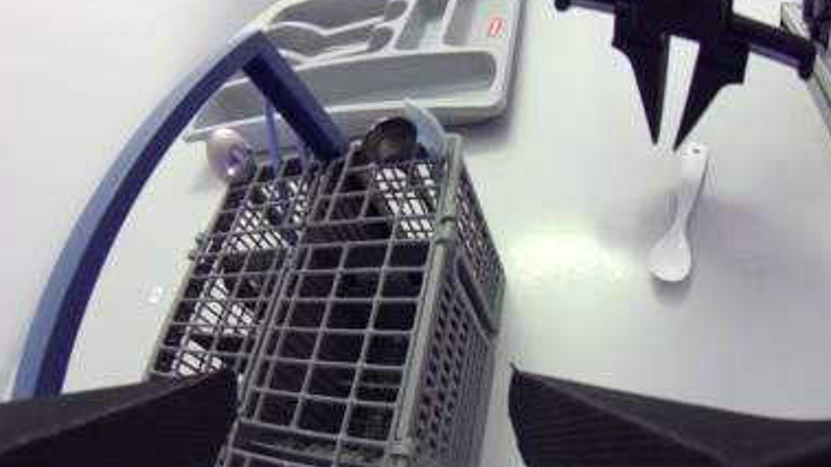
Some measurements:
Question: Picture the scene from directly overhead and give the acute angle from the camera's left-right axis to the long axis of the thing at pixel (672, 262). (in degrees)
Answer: 56°

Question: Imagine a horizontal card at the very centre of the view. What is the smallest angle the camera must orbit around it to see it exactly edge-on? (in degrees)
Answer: 47°

